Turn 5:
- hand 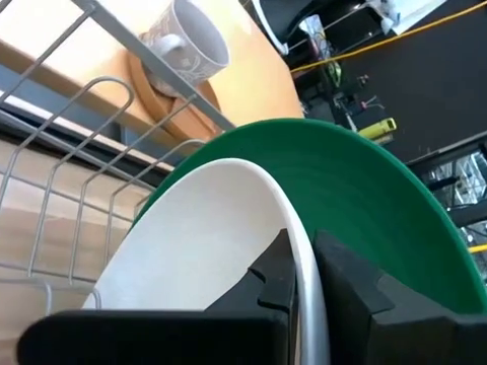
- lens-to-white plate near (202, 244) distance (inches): 6.8
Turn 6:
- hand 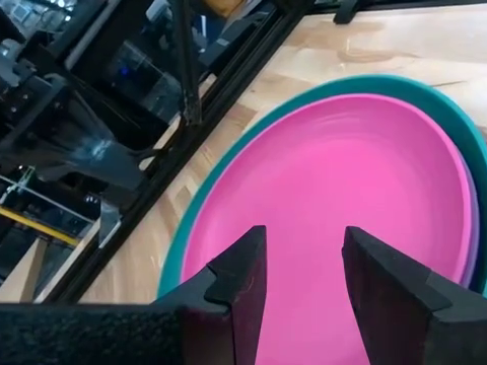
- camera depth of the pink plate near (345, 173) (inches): 8.5
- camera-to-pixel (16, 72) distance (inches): 8.5
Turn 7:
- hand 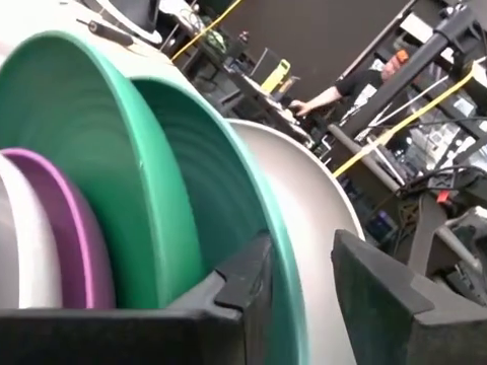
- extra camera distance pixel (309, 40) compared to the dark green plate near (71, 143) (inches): 120.3
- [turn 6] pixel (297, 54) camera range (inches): 16.6
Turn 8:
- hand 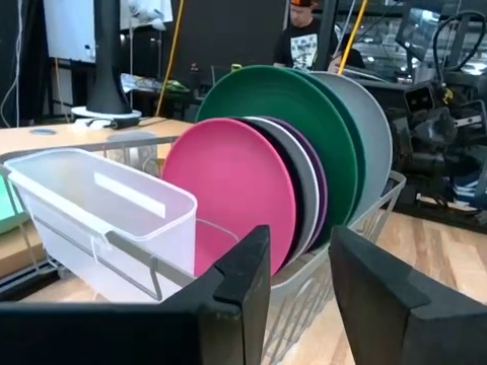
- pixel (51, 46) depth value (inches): 151.1
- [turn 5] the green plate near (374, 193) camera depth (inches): 6.0
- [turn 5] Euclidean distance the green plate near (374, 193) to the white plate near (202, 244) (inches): 3.6
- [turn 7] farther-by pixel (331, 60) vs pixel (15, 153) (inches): 120.1
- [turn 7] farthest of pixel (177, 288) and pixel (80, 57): pixel (80, 57)
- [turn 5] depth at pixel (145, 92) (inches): 17.2
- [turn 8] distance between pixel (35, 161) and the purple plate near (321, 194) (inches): 10.7
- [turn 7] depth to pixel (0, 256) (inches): 4.5
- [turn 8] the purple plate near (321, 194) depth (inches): 13.5
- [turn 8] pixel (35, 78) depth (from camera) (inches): 151.2
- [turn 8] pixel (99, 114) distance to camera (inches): 78.6
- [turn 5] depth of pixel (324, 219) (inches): 6.9
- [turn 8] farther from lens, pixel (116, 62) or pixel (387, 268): pixel (116, 62)
